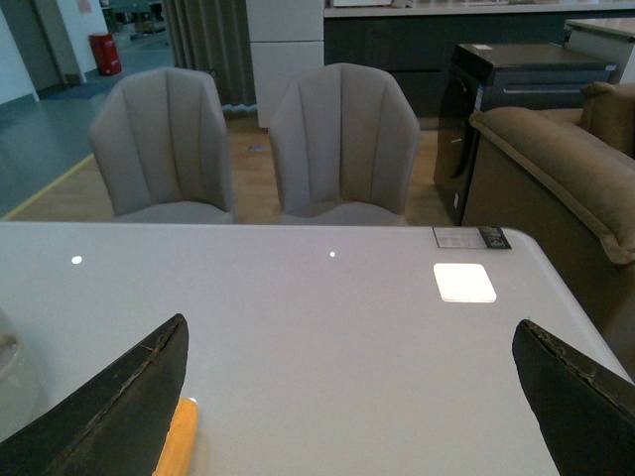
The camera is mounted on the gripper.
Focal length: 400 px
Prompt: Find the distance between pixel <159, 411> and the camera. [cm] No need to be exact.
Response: 8

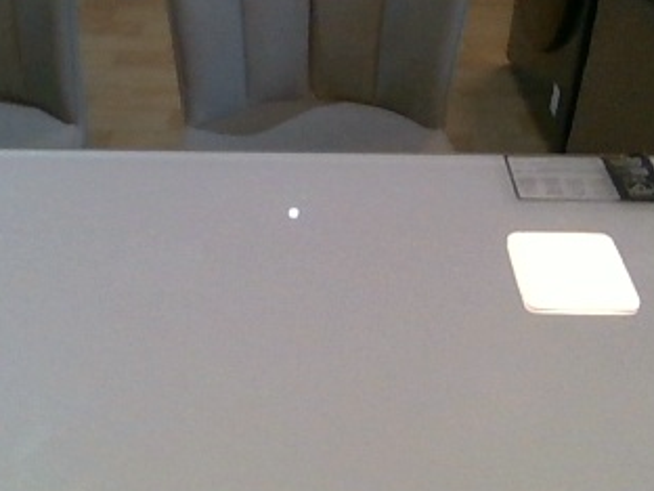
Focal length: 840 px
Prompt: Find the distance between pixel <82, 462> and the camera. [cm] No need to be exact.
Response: 51

